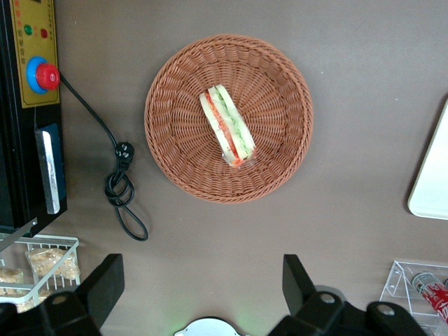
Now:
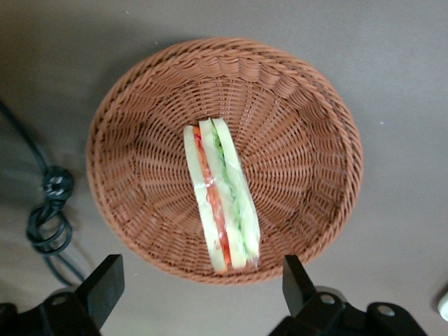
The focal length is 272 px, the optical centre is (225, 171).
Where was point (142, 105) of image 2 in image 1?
[173, 86]
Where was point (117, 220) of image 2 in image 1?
[166, 164]
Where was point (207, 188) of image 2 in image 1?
[218, 122]
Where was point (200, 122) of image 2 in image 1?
[208, 89]
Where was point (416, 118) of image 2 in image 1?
[342, 65]
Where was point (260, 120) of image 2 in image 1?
[244, 83]
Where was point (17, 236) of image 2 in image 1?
[98, 201]
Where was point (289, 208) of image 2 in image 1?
[276, 141]
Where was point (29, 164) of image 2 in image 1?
[104, 144]
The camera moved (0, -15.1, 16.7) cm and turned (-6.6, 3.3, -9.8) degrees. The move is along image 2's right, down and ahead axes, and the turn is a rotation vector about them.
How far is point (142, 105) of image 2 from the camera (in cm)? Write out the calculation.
Match in image 1: (173, 86)
Lens distortion: small
With the camera's turn undone = (173, 86) rotated by (6.6, -3.3, 9.8) degrees = (173, 39)
Disparity in y = 39 - 105 = -66 px
Pixels from centre = 39 - 171 = -132 px
Depth = (focal length · move down - pixels from centre · move ahead) / disparity = (272 · (-15.1) - (-132) · 16.7) / (-66) = (-4107.2 - (-2204.4)) / (-66) = -1902.8 / (-66) = 28.8 cm
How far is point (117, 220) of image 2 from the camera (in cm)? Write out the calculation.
Match in image 1: (166, 164)
Lens distortion: small
With the camera's turn undone = (166, 164) rotated by (6.6, -3.3, 9.8) degrees = (153, 121)
Disparity in y = 121 - 220 = -99 px
Pixels from centre = 121 - 171 = -50 px
Depth = (focal length · move down - pixels from centre · move ahead) / disparity = (272 · (-15.1) - (-50) · 16.7) / (-99) = (-4107.2 - (-835)) / (-99) = -3272.2 / (-99) = 33.1 cm
